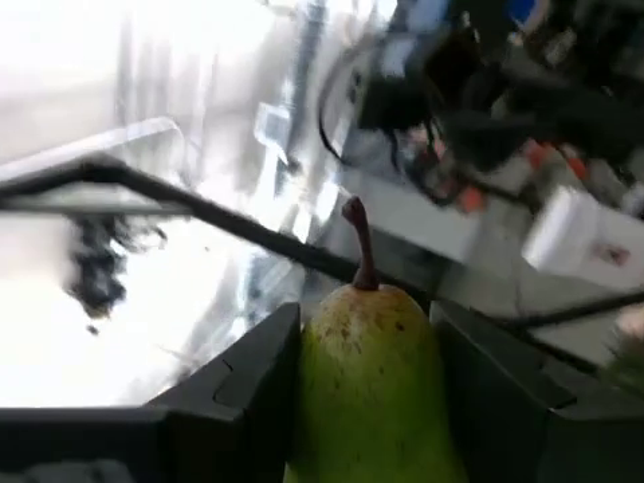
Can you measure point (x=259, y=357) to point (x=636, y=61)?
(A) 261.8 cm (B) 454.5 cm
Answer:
(B) 454.5 cm
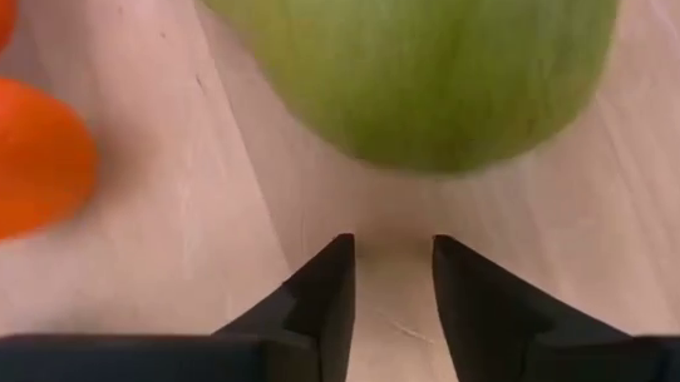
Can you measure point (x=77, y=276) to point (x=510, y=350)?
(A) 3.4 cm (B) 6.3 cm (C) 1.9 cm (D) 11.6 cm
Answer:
(D) 11.6 cm
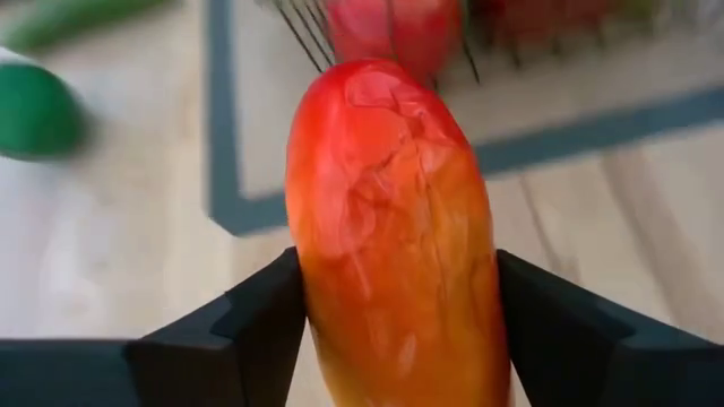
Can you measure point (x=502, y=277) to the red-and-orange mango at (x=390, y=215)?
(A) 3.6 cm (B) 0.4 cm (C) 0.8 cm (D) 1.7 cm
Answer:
(A) 3.6 cm
